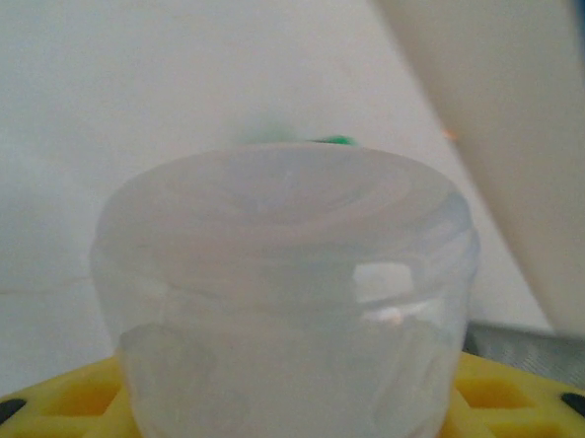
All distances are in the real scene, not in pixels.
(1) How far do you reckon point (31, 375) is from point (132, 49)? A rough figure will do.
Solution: About 16 cm
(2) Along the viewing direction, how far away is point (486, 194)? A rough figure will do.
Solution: About 50 cm
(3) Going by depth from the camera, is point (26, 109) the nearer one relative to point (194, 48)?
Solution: Yes
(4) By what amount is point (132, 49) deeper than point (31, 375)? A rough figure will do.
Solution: About 3 cm
